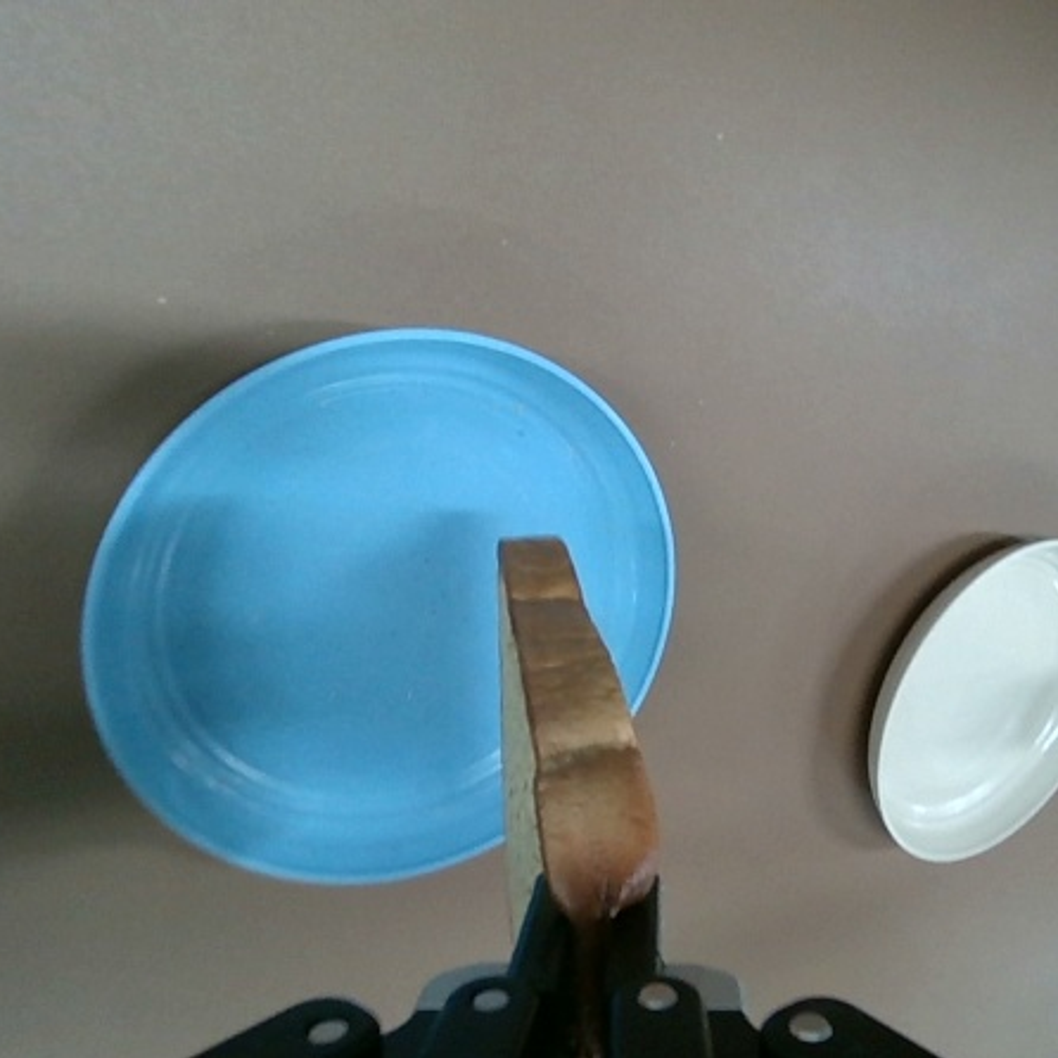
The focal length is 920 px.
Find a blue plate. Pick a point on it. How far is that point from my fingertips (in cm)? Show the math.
Where the fingertips would meet: pixel (595, 927), depth ≈ 16.4 cm
Blue plate: pixel (290, 622), depth ≈ 30.7 cm
Ahead = object depth - fingertip depth = 30.7 - 16.4 = 14.3 cm
Right of the fingertips ≈ -11.1 cm
Down from the fingertips ≈ -4.8 cm
Total distance = √(ahead² + right² + down²) = √(14.3² + (-11.1)² + (-4.8)²) = 18.7 cm
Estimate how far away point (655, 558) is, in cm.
36.8
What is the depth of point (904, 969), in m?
0.614
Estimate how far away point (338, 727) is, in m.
0.327
